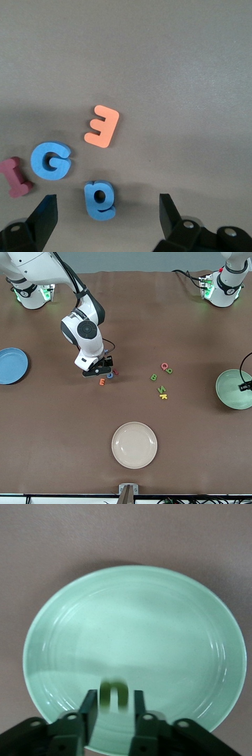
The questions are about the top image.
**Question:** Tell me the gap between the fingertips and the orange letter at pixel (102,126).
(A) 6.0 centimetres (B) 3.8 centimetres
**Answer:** A

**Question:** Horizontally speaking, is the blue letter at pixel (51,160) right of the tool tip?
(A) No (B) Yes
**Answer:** A

